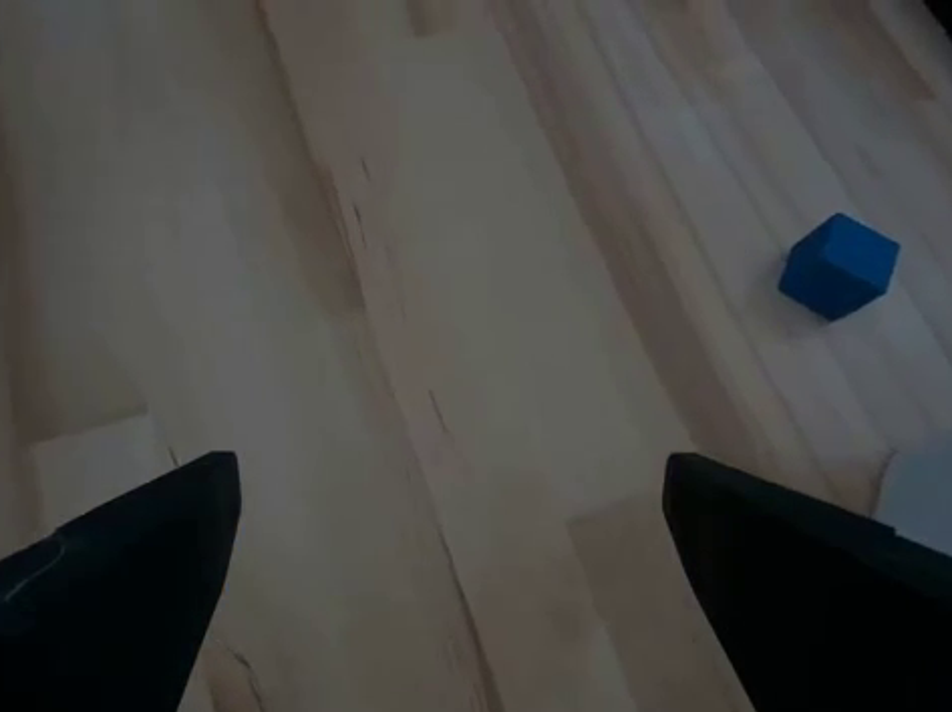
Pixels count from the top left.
### To turn away from the small blue cube near (840,264), should the wrist camera pan right or left?
Left

### Mirror this picture across its horizontal midline: is the small blue cube near (840,264) now right or left of centre?
Right

